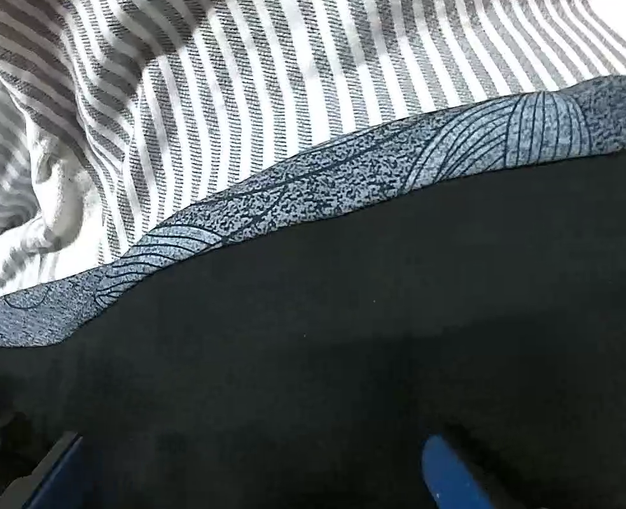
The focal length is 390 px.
Quick check: how far is the surface at 434,69 from the surface at 469,243? (Unit: inches) Leave out the unit.
4.0

Judging from the image, how far is the surface at 121,229 from the surface at 427,190? (Unit: inches) Leave out the unit.
7.4

I need to know: is the surface at 427,190 nearer the camera than the surface at 107,230 is?
yep

Find the depth of the surface at 469,243. (Unit: inches) Leave out the unit.
5.0

Distance of the surface at 434,69 from the lens? (Unit: inches) Leave out the unit.
6.9

Tell me how far into the scene the surface at 121,229 sits, measured from the camera. (Unit: inches) Leave out the unit.
9.2

What distance separates the surface at 295,96 from the surface at 107,230? (Unit: inches) Leave out the unit.
6.0

Can you tell how far the surface at 295,96 is from the camera? (Unit: inches) Leave out the unit.
7.8

